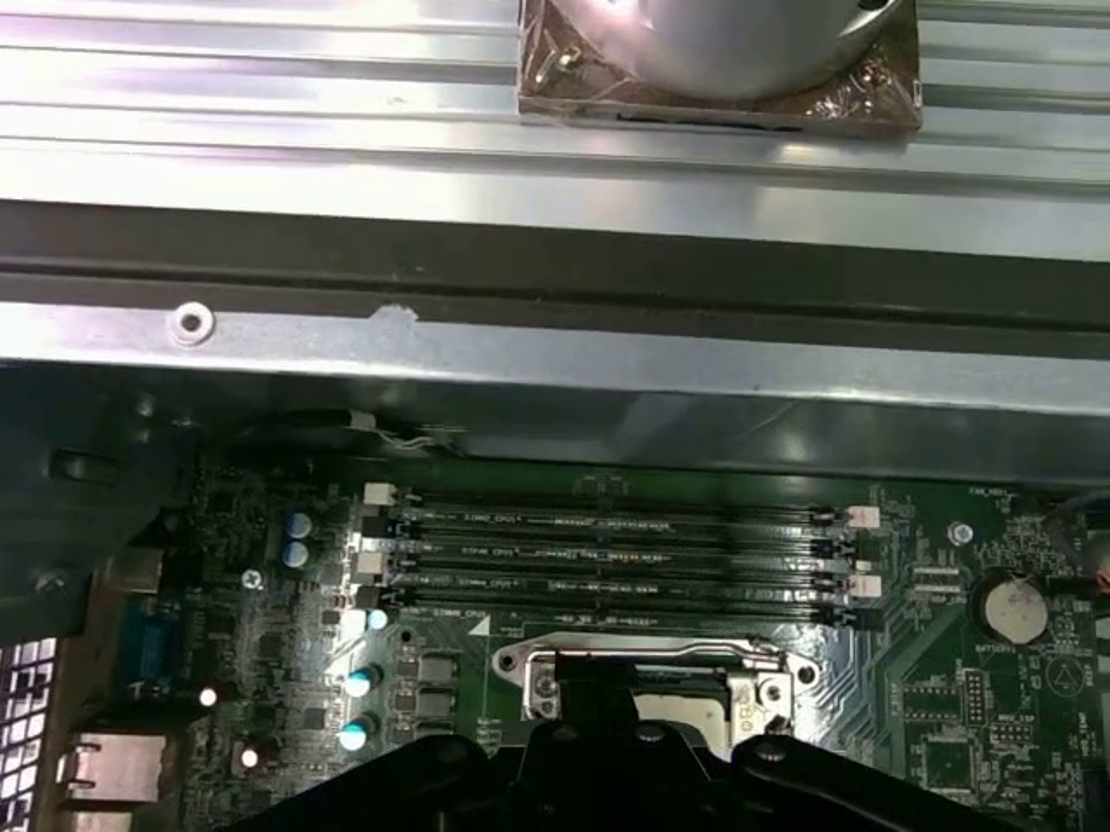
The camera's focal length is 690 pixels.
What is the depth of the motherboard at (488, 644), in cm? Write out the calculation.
Real size ≈ 31.0 cm
Edge pixels: (122, 645), (1095, 643)
Apparent size = √((1095 − 122)² + (645 − 643)²) = 973 px
Depth = focal length × real size ÷ apparent size = 690 × 31.0 ÷ 973 = 22.0 cm
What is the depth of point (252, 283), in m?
0.080
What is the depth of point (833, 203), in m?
0.272
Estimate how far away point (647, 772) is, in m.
0.104
